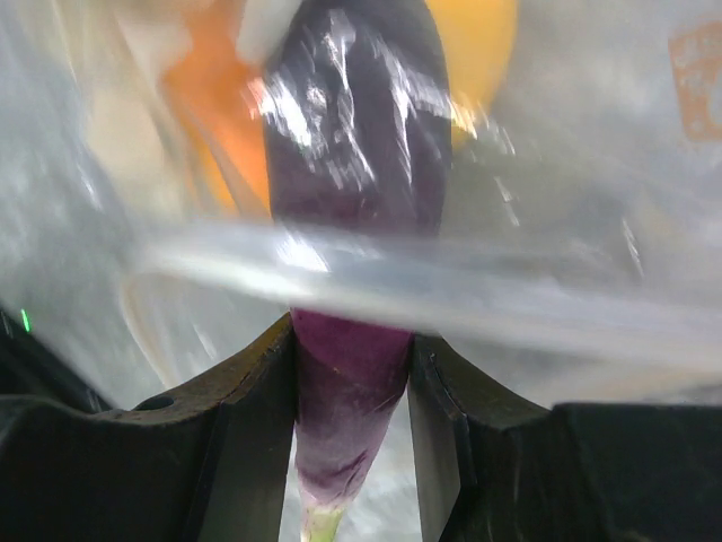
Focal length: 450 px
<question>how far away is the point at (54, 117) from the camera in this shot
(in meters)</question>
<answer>0.238</answer>
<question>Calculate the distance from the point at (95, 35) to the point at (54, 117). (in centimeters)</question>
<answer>5.2</answer>
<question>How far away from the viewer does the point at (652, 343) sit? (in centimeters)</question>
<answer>18.7</answer>
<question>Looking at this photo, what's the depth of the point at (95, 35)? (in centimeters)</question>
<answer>21.8</answer>
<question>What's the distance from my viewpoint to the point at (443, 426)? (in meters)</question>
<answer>0.065</answer>
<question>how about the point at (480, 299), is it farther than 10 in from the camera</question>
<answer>no</answer>
